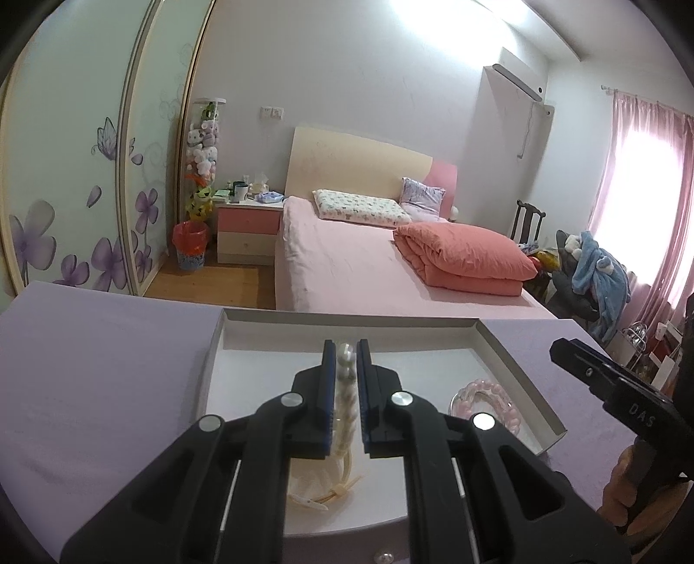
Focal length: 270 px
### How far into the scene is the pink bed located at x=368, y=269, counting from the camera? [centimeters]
119.0 cm

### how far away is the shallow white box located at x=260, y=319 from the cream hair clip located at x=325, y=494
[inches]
7.0 in

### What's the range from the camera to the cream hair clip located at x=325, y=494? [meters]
0.127 m

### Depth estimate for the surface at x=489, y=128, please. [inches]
79.7 in

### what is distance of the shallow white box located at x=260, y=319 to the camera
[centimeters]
25.9 cm

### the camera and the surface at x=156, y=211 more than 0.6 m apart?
Yes

